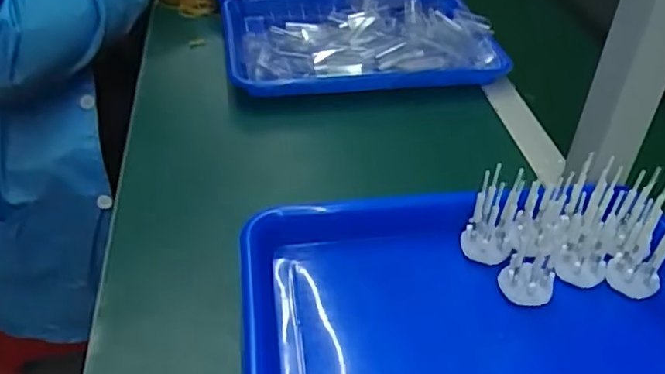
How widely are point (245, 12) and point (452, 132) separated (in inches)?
13.74

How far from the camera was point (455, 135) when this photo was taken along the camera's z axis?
69.0 centimetres

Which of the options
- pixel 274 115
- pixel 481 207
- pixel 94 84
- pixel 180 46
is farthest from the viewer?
pixel 94 84

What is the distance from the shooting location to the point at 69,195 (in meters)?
0.898

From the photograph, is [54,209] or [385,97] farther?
[54,209]

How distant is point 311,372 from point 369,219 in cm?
13.6

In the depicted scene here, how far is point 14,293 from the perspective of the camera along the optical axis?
1015 mm

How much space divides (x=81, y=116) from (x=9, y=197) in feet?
0.514

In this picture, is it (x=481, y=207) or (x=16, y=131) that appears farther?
(x=16, y=131)

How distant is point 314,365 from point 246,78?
39.3 cm

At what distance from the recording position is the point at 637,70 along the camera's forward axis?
432 mm

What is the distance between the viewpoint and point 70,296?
3.258 ft

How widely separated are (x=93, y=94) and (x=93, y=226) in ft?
0.633

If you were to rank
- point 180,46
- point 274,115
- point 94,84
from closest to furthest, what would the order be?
point 274,115
point 180,46
point 94,84

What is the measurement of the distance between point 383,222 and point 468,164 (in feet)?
0.874

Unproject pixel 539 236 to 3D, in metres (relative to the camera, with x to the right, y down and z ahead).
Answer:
(0.162, 0.038, 0.444)

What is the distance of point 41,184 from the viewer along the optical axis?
886 millimetres

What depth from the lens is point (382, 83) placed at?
27.78 inches

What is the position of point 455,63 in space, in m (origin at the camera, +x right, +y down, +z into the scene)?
(0.155, -0.154, 0.740)

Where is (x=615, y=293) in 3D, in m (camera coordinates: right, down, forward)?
(0.212, 0.079, 0.417)

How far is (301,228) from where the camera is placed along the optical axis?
453 millimetres

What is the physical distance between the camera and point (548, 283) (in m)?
0.404
